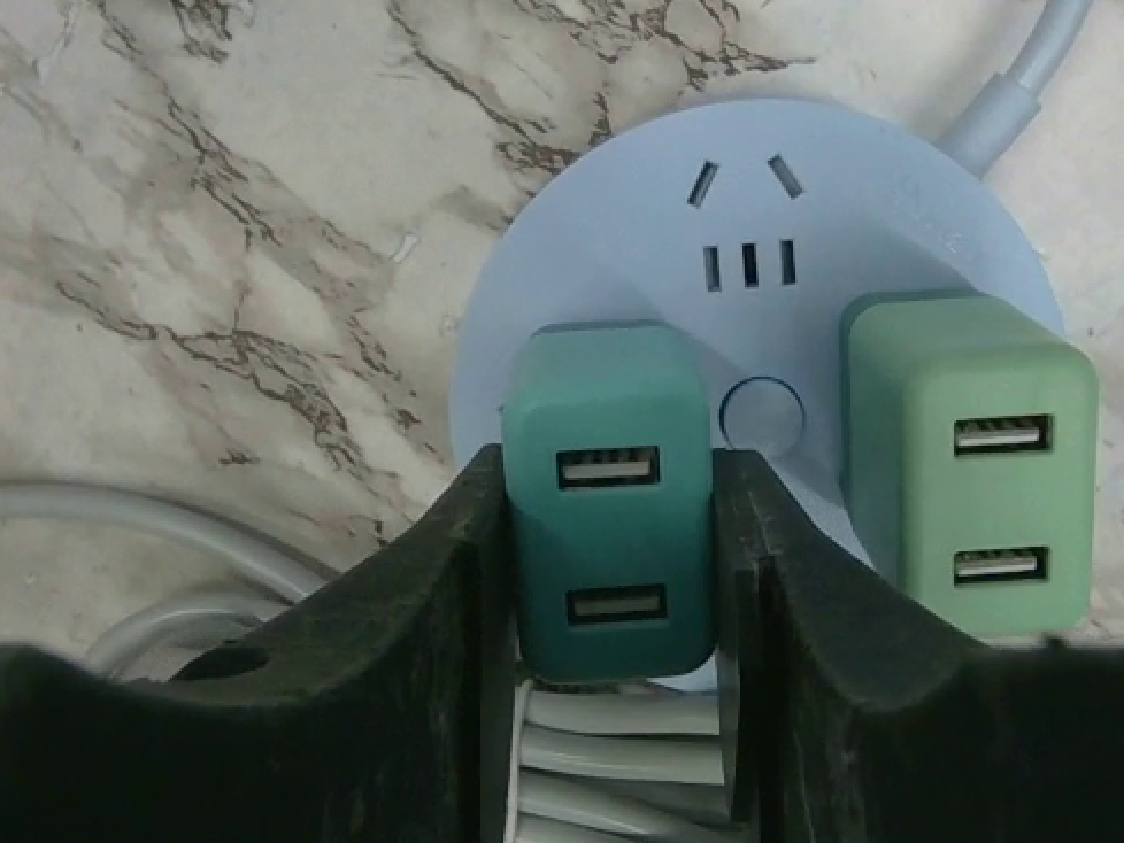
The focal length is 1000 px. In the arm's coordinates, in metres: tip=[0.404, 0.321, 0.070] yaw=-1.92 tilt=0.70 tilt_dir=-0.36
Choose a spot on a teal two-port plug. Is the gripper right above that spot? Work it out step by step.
Teal two-port plug: pixel (605, 414)
Going straight down, the gripper lands at: (626, 464)
Error right in the image ≈ -0.001 m
Error up in the image ≈ 0.015 m
Image right, in the arm's axes = (cos(yaw), sin(yaw)) = (cos(-1.92), sin(-1.92)) = (-0.342, -0.940)
Image up, in the arm's axes = (-sin(yaw), cos(yaw)) = (0.940, -0.342)
Move = error right × image right + error up × image up = -0.001 × (-0.342, -0.940) + 0.015 × (0.940, -0.342) = (0.014, -0.004) m
Goal = tip + move = (0.404, 0.321) + (0.014, -0.004) = (0.418, 0.317) m
Length of the move = √(0.014² + (-0.004)²) = 0.015 m
Lined up (within 0.02 m)? 0.015 < 0.02, so yes
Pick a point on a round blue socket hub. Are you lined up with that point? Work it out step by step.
Round blue socket hub: pixel (768, 207)
Going straight down, the gripper lands at: (626, 464)
Error right in the image ≈ 0.024 m
Error up in the image ≈ 0.037 m
Image right, in the arm's axes = (cos(yaw), sin(yaw)) = (cos(-1.92), sin(-1.92)) = (-0.342, -0.940)
Image up, in the arm's axes = (-sin(yaw), cos(yaw)) = (0.940, -0.342)
Move = error right × image right + error up × image up = 0.024 × (-0.342, -0.940) + 0.037 × (0.940, -0.342) = (0.027, -0.035) m
Goal = tip + move = (0.404, 0.321) + (0.027, -0.035) = (0.431, 0.286) m
Length of the move = √(0.027² + (-0.035)²) = 0.044 m
Lined up (within 0.02 m)? 0.044 ≥ 0.02, so no
